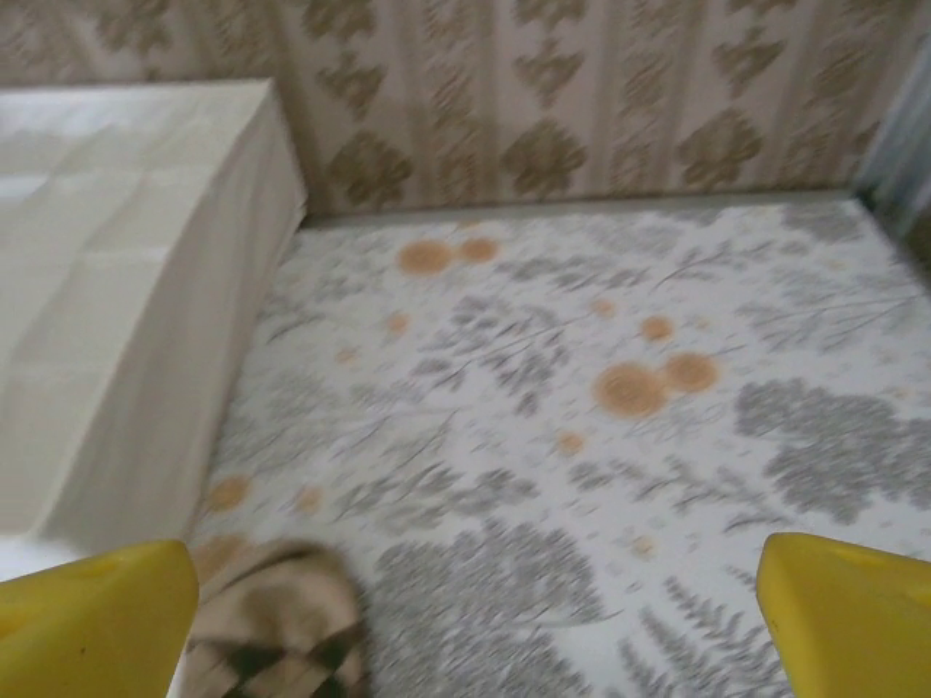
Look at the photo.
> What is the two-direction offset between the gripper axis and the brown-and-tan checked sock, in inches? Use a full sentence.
Along its own axes, the gripper should go toward the brown-and-tan checked sock by 3.3 inches to the left and 5.7 inches down.
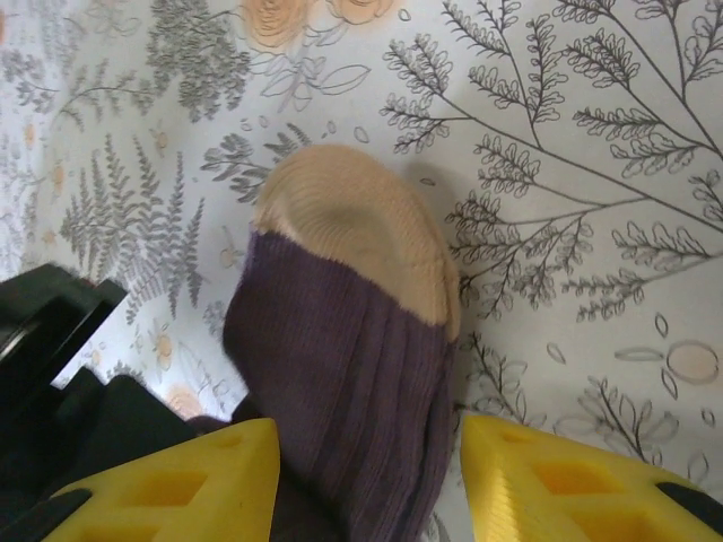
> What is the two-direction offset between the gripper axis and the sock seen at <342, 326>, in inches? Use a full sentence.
Along its own axes, the gripper should go toward the sock seen at <342, 326> by 0.3 inches to the left and 0.1 inches up.
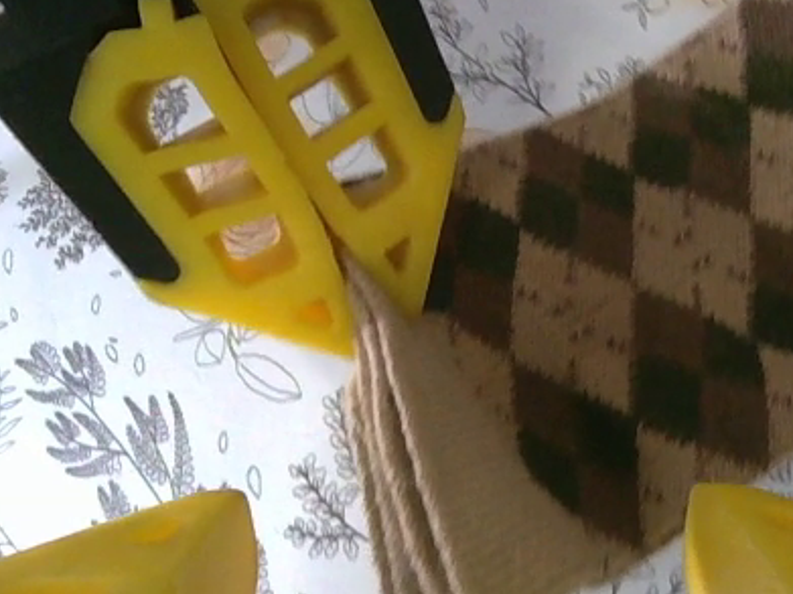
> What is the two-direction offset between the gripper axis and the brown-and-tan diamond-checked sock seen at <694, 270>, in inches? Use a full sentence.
Along its own axes, the gripper should go toward the brown-and-tan diamond-checked sock by 1.7 inches to the right and 0.0 inches up.
